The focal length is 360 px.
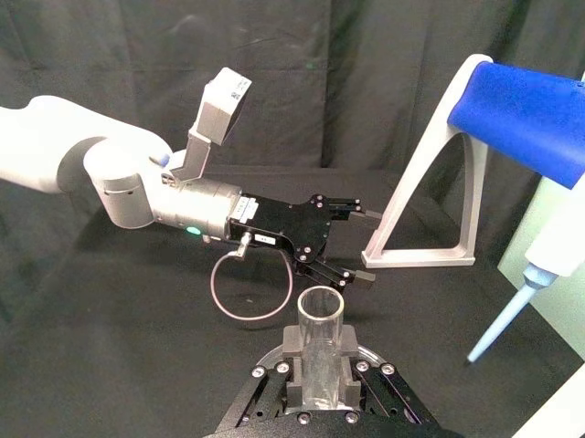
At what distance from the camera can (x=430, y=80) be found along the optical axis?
0.720 m

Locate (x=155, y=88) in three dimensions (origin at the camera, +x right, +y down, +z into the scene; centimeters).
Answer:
(-27.3, -26.3, 71.8)

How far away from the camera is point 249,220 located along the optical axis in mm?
354

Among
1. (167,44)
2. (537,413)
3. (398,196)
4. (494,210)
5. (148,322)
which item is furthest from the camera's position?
(494,210)

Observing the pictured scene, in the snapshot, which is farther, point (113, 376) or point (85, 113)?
point (85, 113)

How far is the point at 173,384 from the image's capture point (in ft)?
1.075

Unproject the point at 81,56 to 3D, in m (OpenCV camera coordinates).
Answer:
(-0.404, -0.316, 0.685)

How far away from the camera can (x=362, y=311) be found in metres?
0.433

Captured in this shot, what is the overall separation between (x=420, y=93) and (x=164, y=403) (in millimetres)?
703

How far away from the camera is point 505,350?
0.392m

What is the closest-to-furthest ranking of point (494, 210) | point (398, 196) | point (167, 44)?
point (398, 196) → point (167, 44) → point (494, 210)

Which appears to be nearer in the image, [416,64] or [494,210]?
[416,64]

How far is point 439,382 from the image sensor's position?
35.5 centimetres

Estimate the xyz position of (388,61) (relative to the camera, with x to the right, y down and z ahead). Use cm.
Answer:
(18.8, -31.1, 70.2)

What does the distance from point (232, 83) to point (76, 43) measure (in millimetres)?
601

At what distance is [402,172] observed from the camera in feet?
2.685

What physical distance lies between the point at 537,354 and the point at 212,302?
366mm

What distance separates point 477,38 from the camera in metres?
0.677

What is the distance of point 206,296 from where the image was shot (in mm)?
427

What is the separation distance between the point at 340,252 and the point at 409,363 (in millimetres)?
194

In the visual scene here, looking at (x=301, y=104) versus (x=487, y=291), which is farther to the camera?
(x=301, y=104)

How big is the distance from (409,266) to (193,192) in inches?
12.72

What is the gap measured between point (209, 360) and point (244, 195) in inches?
6.62
